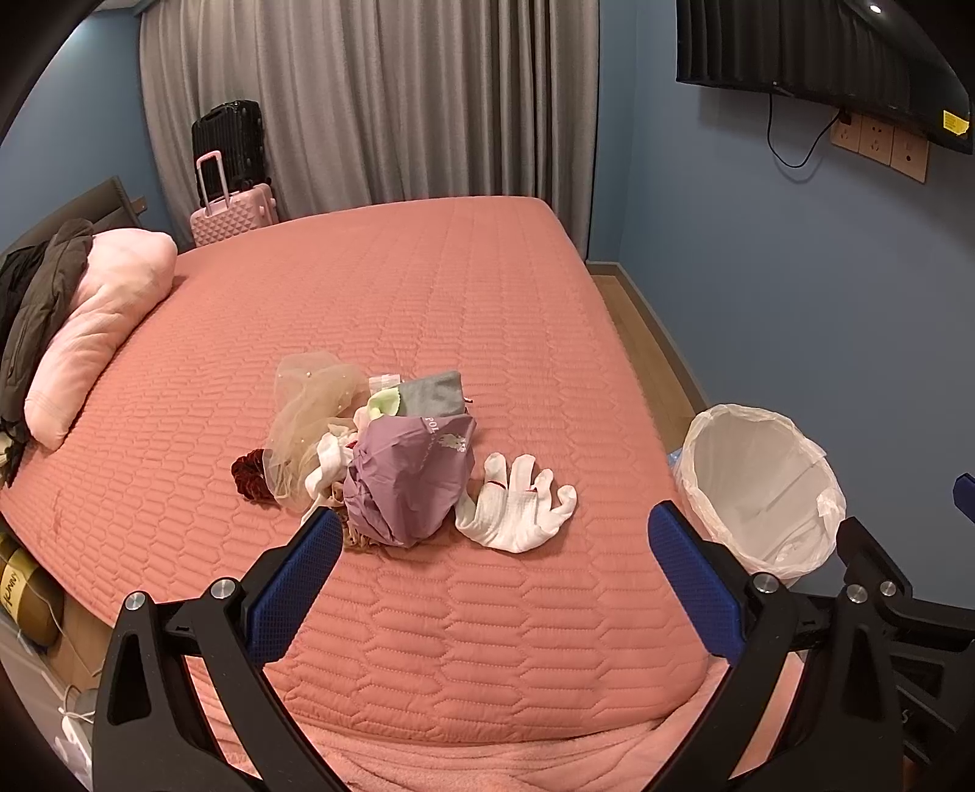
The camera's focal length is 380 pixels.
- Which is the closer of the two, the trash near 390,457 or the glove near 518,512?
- the trash
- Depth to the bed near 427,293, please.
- 707 mm
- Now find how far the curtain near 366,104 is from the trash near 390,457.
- 1851 mm
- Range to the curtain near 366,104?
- 1318 mm
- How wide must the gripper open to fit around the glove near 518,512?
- 84 mm
